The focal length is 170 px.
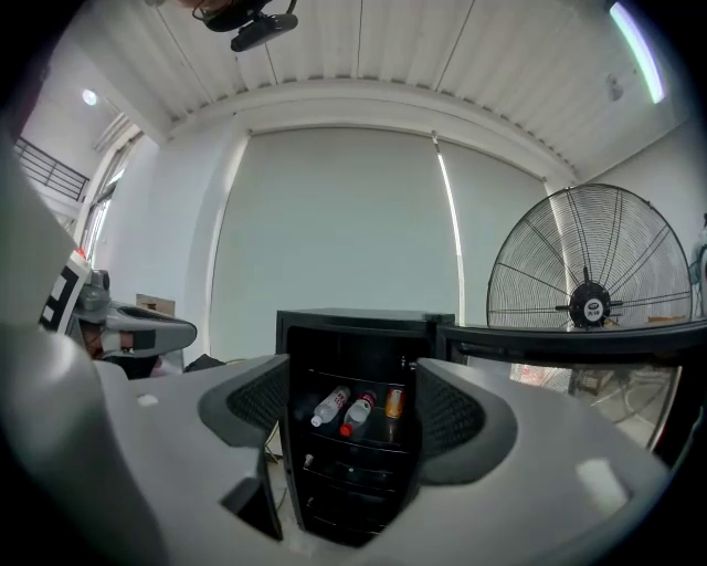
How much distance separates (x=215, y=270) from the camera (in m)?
1.079

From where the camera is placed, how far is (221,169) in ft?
3.473

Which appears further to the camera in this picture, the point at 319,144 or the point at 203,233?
the point at 319,144

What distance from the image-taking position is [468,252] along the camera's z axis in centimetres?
109.7

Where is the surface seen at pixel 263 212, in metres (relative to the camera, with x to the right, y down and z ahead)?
(-0.650, -0.483, 1.143)

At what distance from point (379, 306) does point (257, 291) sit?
2.686ft

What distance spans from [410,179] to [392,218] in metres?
0.405

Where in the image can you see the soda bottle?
(357,413)

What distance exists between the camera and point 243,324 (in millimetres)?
1025

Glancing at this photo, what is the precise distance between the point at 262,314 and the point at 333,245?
26.08 inches

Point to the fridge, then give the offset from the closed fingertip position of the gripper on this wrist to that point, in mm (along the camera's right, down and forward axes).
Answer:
[363, 324], offset (39, 52, 254)

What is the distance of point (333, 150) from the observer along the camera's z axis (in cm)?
122.8

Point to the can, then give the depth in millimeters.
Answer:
(394,401), 497 millimeters

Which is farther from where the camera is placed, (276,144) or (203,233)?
(276,144)

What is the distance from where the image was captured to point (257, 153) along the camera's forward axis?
1.242 meters

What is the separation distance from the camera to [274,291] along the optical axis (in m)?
1.060

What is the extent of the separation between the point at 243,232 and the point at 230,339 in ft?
2.599

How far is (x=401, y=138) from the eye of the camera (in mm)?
1262

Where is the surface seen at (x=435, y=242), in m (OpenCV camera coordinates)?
(0.615, -0.243, 1.108)

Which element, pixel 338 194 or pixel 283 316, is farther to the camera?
pixel 338 194
